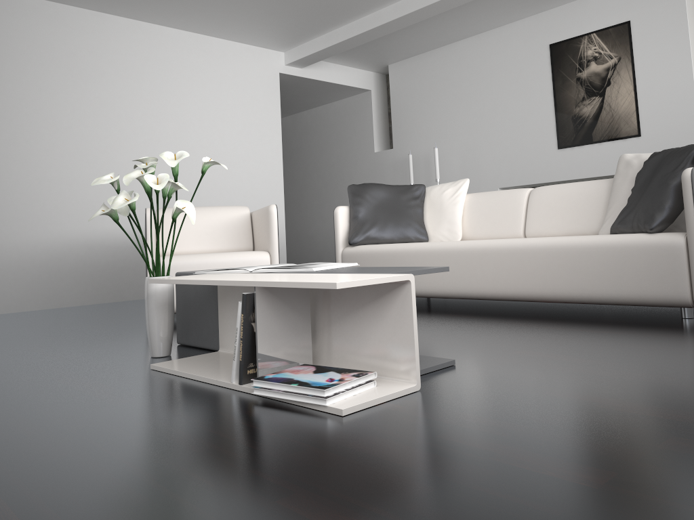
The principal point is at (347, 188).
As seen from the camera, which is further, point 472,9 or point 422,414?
point 472,9

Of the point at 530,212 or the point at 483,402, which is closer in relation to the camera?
the point at 483,402

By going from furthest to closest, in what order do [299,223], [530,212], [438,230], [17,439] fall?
[299,223], [438,230], [530,212], [17,439]

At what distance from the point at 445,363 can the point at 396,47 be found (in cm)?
511

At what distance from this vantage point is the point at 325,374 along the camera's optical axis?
1.65 m

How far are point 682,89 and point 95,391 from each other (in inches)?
188

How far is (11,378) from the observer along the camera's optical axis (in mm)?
2049

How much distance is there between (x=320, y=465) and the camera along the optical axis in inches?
43.8

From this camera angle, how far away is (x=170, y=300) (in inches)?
92.2

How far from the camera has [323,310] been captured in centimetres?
189

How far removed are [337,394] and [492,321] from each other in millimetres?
1535

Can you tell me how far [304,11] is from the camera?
5.38 metres

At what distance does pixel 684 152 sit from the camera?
2.76 meters

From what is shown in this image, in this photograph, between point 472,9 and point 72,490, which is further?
point 472,9

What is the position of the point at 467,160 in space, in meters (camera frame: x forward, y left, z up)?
(6.30, -1.27, 0.29)

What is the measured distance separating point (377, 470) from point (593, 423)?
513mm

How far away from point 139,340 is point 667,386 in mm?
2183

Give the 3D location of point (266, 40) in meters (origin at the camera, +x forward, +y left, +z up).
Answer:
(6.12, 0.82, 1.51)

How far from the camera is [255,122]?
6.16 meters

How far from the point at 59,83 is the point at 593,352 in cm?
452

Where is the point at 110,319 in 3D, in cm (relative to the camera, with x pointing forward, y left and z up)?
(374, 149, -82)

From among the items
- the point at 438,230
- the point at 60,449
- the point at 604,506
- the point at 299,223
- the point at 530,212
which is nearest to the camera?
the point at 604,506

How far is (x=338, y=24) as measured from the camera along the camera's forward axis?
18.8 ft
